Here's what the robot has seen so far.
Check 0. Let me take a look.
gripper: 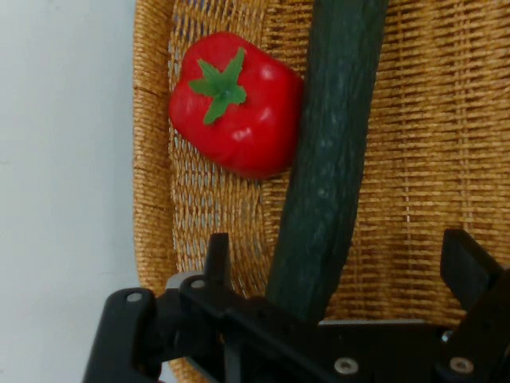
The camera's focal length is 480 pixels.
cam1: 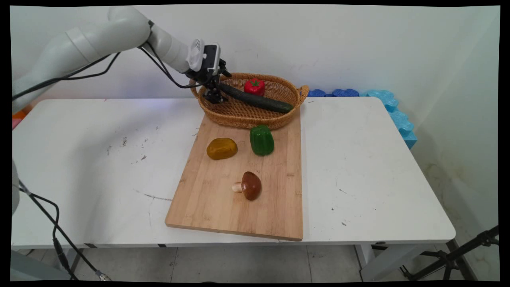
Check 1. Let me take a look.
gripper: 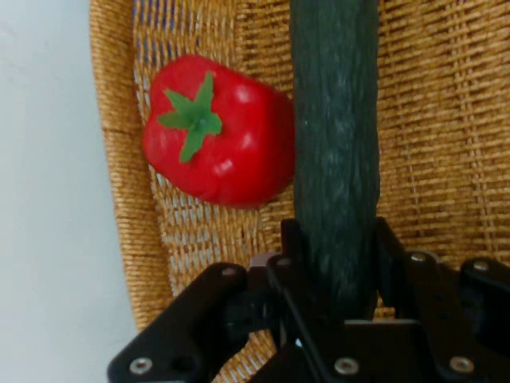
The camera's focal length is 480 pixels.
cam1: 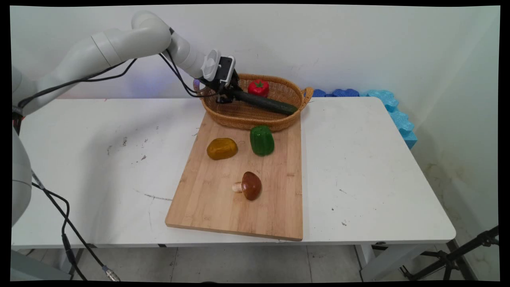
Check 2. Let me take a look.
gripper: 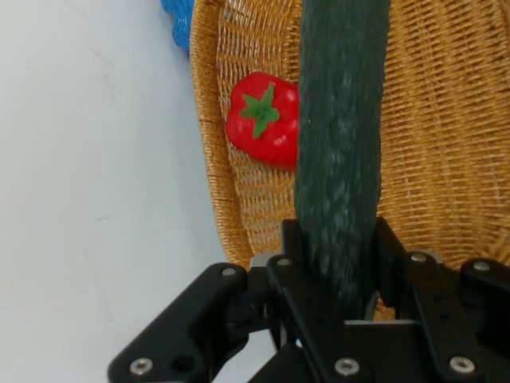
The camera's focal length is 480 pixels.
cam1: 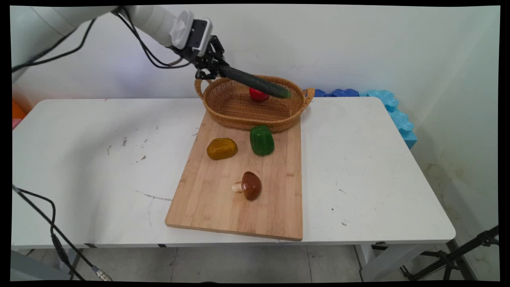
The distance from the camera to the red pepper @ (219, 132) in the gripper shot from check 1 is 22.2 cm.
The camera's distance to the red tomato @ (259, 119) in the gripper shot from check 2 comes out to 36.5 cm.
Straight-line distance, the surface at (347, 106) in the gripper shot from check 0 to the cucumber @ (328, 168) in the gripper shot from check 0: 2.9 cm.
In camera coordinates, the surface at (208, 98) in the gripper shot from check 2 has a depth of 39.8 cm.
